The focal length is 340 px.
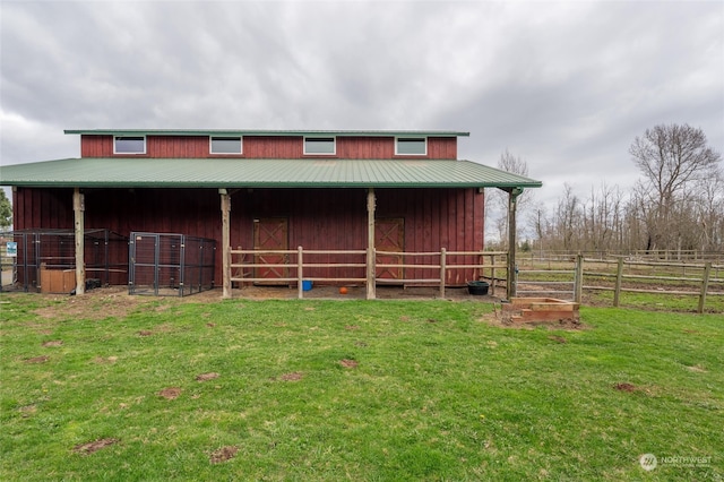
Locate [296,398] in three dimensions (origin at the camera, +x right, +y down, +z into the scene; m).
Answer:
(-0.70, 1.71, 3.65)

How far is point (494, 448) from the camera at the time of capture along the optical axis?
2.87 meters

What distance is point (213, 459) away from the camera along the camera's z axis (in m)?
2.66

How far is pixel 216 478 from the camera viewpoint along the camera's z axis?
8.06ft

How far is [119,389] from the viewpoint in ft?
12.7

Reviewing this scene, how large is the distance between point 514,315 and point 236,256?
9.13 m

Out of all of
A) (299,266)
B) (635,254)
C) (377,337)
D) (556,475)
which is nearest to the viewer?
(556,475)

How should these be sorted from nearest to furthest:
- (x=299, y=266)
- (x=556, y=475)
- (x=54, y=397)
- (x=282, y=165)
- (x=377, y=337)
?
1. (x=556, y=475)
2. (x=54, y=397)
3. (x=377, y=337)
4. (x=299, y=266)
5. (x=282, y=165)

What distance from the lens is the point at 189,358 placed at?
4859 mm

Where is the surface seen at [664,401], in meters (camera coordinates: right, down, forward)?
(3.33, 1.76, 3.72)

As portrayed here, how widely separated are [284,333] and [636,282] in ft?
53.1

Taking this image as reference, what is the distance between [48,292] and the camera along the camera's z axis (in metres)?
9.84

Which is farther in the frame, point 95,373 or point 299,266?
point 299,266

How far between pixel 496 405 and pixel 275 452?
2261mm

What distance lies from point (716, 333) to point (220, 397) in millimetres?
8672

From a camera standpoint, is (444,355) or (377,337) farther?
(377,337)

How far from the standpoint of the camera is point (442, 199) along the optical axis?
11.8m

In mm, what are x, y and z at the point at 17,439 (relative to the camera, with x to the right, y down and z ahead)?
(-2943, 1696, 2883)

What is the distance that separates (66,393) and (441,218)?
10343 mm

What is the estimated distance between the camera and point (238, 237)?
11883 millimetres

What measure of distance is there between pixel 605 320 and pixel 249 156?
13017mm

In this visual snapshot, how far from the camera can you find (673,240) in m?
30.0
